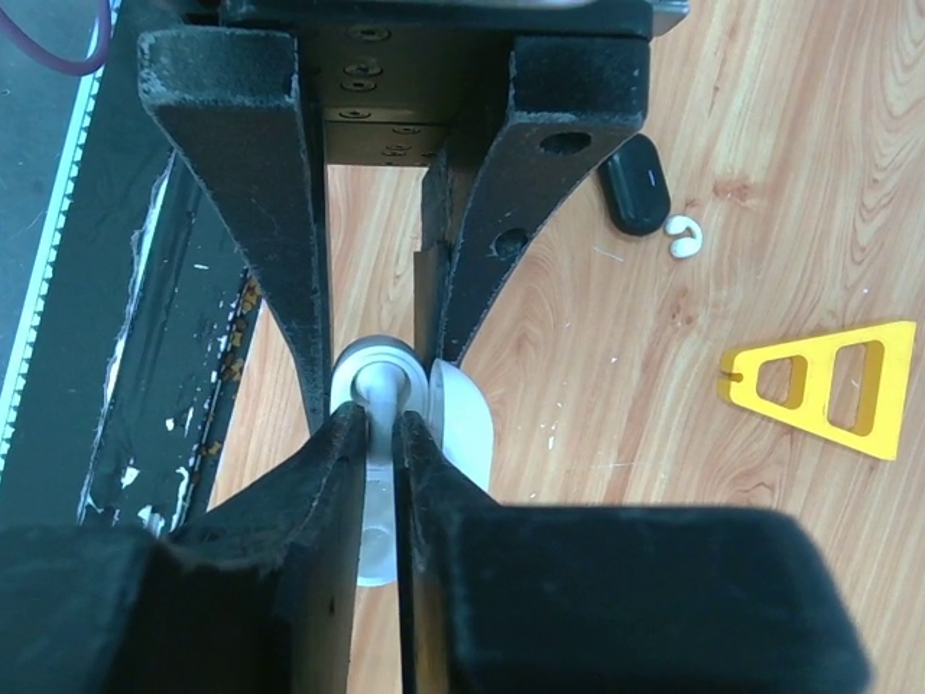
Hand placement for shoving the yellow triangle away from the gripper: left or right side of it, from the camera's view? Format: JSON
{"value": "left"}
With x counting up from the image's left edge, would assigning the white earbud located at (678, 224)'s x to the yellow triangle by mistake give an x that is too small or too large? Format: JSON
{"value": "too small"}
If a curtain were drawn across the photo starting from the left edge, would the white earbud located at (678, 224) be hidden before the centre is? Format: JSON
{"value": "no"}
